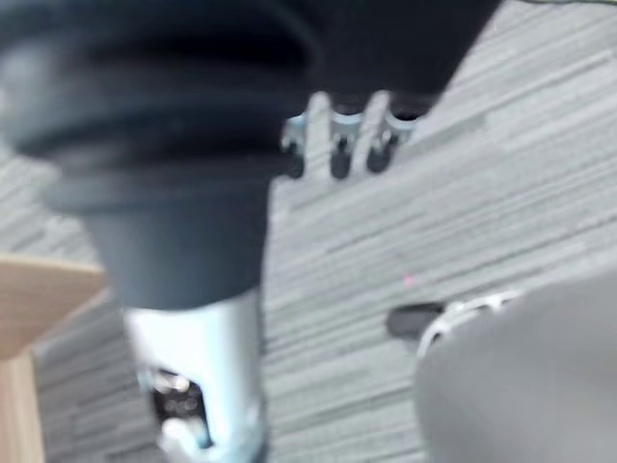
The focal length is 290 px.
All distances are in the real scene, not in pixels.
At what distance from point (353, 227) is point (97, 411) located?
770mm

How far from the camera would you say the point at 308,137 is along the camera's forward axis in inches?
26.63

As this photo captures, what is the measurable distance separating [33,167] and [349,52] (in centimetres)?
124.1

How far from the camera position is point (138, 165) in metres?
0.053

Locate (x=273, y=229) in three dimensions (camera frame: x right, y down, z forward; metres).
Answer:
(-0.064, -0.025, 0.659)

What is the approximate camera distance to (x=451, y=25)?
6.2 centimetres

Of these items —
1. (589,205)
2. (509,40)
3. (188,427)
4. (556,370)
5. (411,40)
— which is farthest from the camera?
(509,40)

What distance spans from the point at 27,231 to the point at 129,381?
593 millimetres

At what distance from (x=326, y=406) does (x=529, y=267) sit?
45.0cm

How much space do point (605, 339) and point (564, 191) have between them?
0.549 m

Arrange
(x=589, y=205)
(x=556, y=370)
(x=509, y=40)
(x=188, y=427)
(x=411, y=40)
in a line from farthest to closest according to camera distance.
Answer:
(x=509, y=40) → (x=589, y=205) → (x=556, y=370) → (x=188, y=427) → (x=411, y=40)

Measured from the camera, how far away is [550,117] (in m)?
0.552

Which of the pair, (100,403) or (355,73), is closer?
(355,73)

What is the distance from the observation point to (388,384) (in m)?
0.538

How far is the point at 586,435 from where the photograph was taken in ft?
0.327

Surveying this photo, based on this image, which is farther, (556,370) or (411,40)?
(556,370)

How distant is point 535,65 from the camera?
22.67 inches

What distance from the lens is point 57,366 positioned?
0.778m

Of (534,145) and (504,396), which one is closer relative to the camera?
(504,396)

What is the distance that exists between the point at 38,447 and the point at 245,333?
3.415ft

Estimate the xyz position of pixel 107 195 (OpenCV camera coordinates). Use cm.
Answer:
(-3.6, -0.8, 5.5)

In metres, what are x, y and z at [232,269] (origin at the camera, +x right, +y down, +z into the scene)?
(-0.017, 0.007, 0.073)

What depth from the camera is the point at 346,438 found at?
54.1cm
